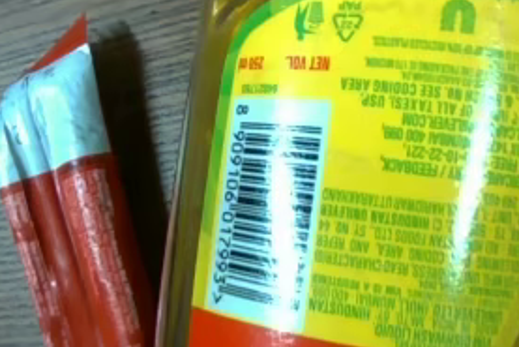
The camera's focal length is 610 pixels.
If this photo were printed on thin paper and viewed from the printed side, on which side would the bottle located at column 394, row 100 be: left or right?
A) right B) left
A) right
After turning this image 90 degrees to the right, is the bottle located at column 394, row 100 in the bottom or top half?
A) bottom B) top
A) bottom
